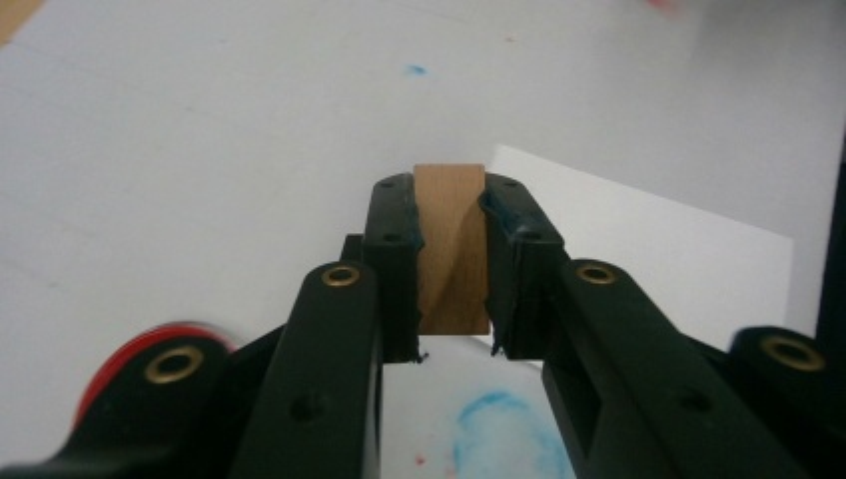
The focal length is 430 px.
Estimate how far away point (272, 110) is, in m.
0.254
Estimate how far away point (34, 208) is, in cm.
24.1
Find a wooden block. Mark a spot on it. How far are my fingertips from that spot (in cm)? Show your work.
Where the fingertips would meet: at (442, 221), depth ≈ 10.8 cm
Wooden block: at (447, 184), depth ≈ 10.5 cm
Ahead = object depth - fingertip depth = 10.5 - 10.8 = -0.3 cm
Right of the fingertips ≈ 0.1 cm
Down from the fingertips ≈ -0.9 cm
Distance = √(ahead² + right² + down²) = √((-0.3)² + 0.1² + (-0.9)²) = 1.0 cm
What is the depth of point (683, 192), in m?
0.218
